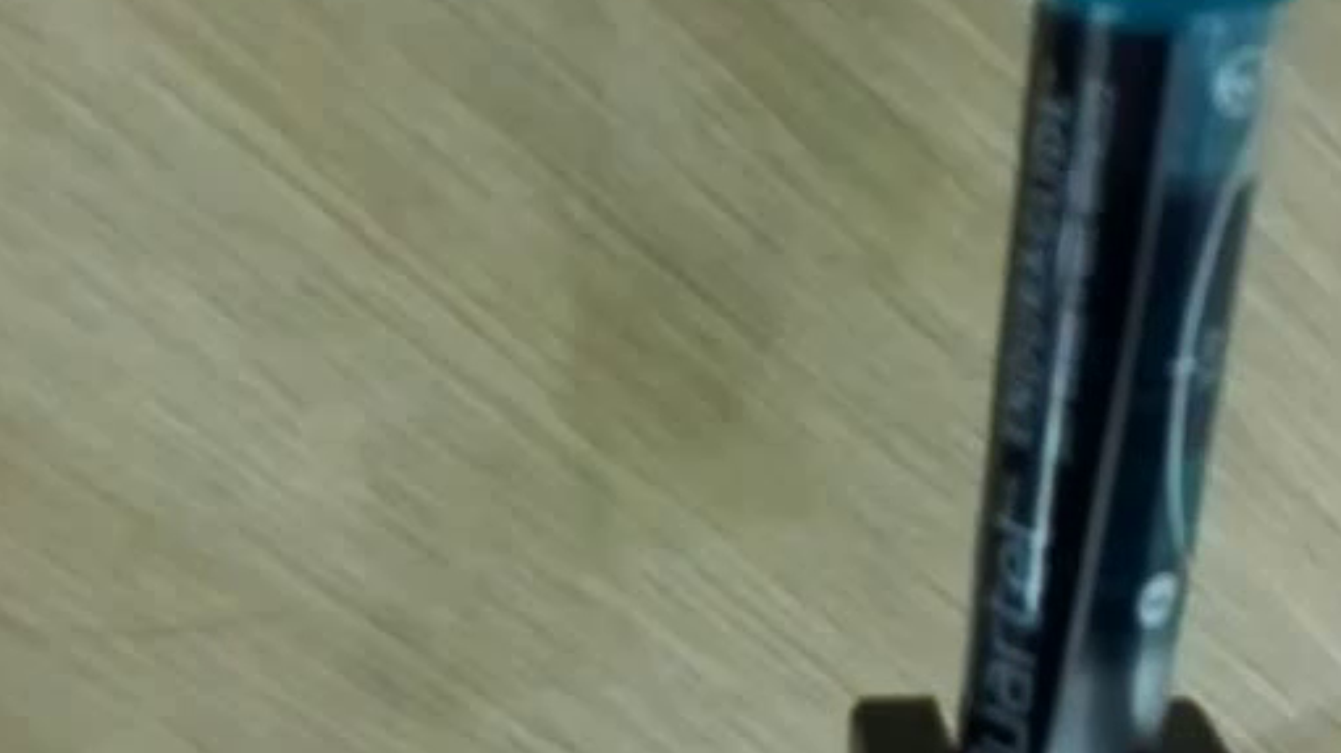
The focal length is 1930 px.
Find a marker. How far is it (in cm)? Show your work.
Position in the image: (1116, 352)
Opposite edges: (996, 390), (1213, 427)
Size in pixels = √((1213 − 996)² + (427 − 390)²) = 220 px
True size ≈ 1.5 cm
Depth = focal length × true size ÷ size in pixels = 1930 × 1.5 ÷ 220 = 13.2 cm
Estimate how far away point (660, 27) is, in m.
0.172
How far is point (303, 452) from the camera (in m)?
0.198
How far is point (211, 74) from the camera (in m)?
0.176
